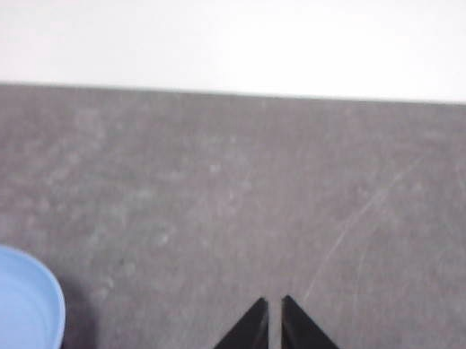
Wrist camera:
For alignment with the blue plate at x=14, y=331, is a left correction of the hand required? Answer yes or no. Yes
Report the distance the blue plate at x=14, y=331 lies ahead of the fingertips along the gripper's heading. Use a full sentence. Measured along the approach axis, the fingertips are short of the blue plate at x=14, y=331 by 111 mm.
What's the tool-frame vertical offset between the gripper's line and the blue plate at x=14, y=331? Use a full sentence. In the gripper's frame, the blue plate at x=14, y=331 sits relative to its pointing line, up or down, at 92 mm down.
